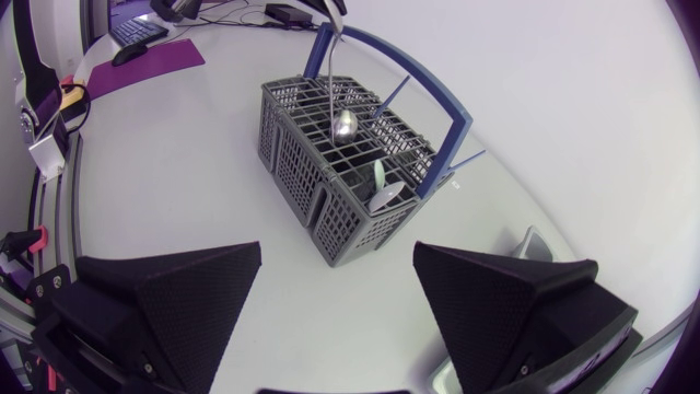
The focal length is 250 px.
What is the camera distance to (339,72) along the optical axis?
646 millimetres

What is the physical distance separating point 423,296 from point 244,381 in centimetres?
23.8

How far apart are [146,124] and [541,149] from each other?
35.54 inches

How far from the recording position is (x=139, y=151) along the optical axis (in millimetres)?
299

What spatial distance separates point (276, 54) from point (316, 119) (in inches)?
19.57

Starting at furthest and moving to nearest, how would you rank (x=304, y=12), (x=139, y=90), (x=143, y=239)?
(x=304, y=12) > (x=139, y=90) > (x=143, y=239)

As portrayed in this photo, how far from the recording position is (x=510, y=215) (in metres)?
0.460

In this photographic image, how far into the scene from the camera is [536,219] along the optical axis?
0.486 meters

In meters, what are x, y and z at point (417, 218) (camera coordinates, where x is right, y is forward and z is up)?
(0.121, 0.374, -0.053)

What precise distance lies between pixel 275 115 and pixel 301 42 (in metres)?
0.629

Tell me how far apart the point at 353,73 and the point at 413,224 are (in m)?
0.493

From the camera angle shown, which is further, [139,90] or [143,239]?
[139,90]

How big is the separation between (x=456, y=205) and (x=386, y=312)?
252 millimetres

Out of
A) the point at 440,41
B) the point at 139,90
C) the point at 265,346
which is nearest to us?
the point at 265,346

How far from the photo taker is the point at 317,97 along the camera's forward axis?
288mm

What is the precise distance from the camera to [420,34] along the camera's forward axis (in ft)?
2.122

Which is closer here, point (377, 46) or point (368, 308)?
point (377, 46)

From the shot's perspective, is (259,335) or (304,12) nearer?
(259,335)

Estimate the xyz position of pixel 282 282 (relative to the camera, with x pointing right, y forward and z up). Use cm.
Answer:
(-6.3, 25.5, -10.9)

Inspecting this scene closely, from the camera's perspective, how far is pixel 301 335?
22.3 centimetres

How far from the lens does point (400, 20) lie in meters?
0.673

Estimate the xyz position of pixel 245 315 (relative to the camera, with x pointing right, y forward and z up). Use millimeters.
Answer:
(-98, 219, -136)

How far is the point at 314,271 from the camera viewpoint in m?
0.275
